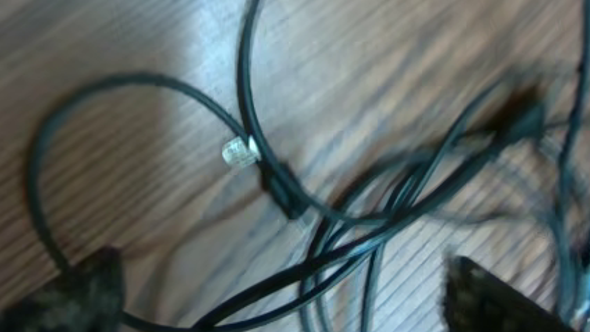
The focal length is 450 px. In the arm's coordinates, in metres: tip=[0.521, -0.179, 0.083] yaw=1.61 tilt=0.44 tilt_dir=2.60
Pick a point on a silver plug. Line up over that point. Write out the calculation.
Silver plug: at (238, 153)
Going straight down, the gripper lands at: (232, 181)
Gap right in the image ≈ 0.001 m
Gap up in the image ≈ 0.011 m
Image right, in the arm's axes = (cos(yaw), sin(yaw)) = (cos(1.61), sin(1.61)) = (-0.039, 0.999)
Image up, in the arm's axes = (-sin(yaw), cos(yaw)) = (-0.999, -0.039)
Move = gap right × image right + gap up × image up = 0.001 × (-0.039, 0.999) + 0.011 × (-0.999, -0.039) = (-0.011, 0.001) m
Goal = tip + move = (0.521, -0.179) + (-0.011, 0.001) = (0.510, -0.178) m
Length of the move = √((-0.011)² + 0.001²) = 0.011 m
Lined up to begin with (within 0.02 m)? 0.011 < 0.02, so yes
